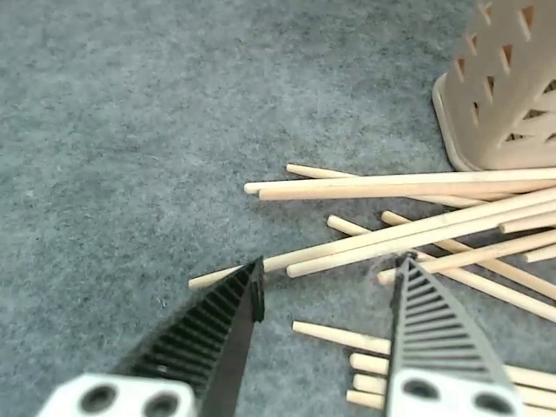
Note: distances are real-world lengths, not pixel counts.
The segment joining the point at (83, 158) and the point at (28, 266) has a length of 62 mm.
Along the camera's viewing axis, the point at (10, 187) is 211 mm out.
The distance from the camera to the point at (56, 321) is 178 mm.
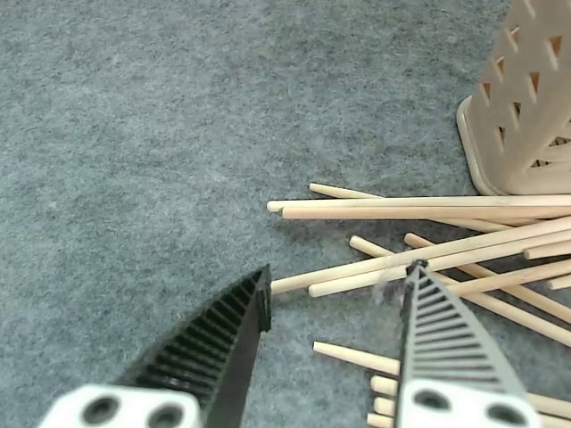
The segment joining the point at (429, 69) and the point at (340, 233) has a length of 119 mm.
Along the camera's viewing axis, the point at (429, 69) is 237 mm out.
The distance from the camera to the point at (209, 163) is 219 mm.
